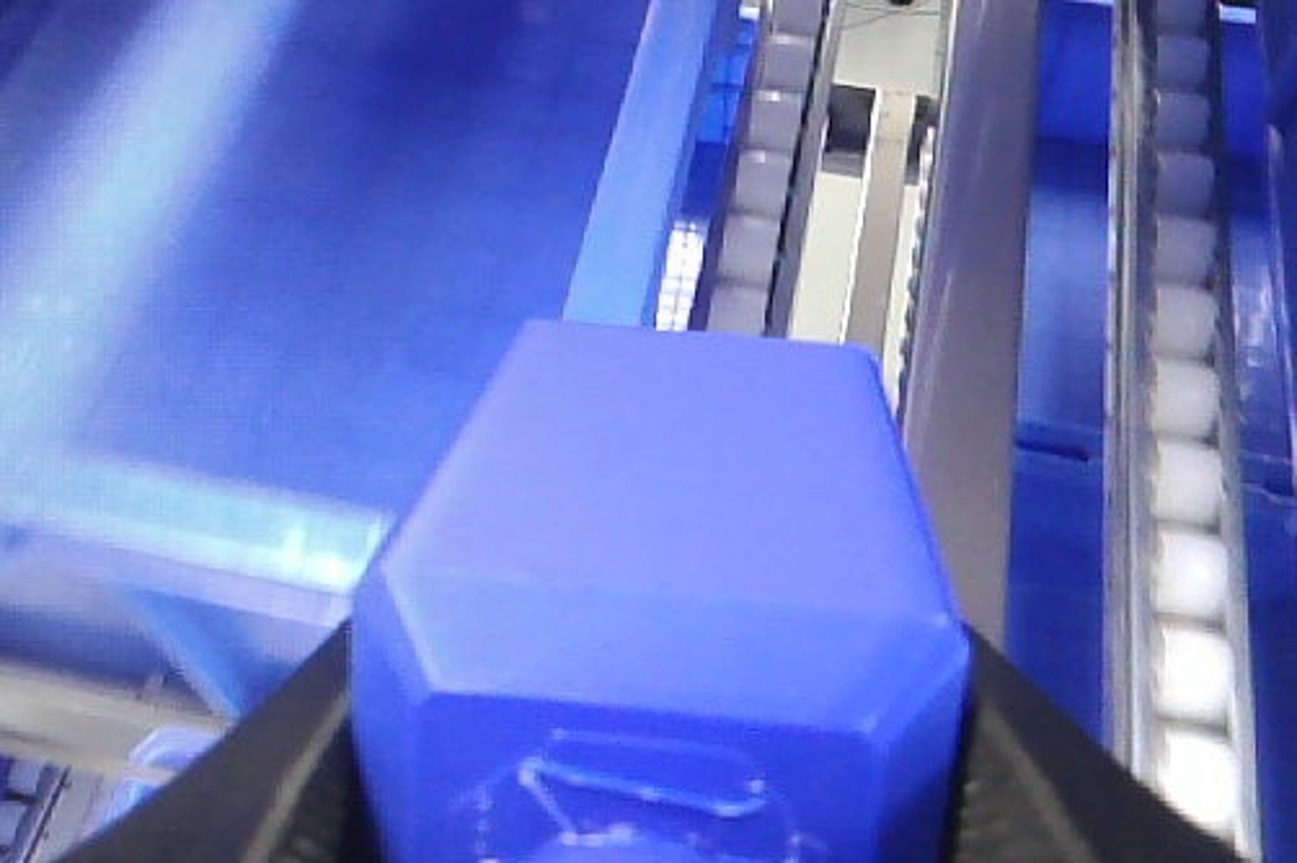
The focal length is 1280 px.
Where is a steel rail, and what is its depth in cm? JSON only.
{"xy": [975, 200], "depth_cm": 47.6}
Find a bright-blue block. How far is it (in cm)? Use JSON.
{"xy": [662, 590], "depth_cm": 8.8}
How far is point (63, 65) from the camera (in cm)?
54.9
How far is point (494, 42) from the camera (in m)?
0.562
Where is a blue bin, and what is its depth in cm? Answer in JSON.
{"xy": [298, 151], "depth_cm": 52.5}
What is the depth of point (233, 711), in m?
0.360
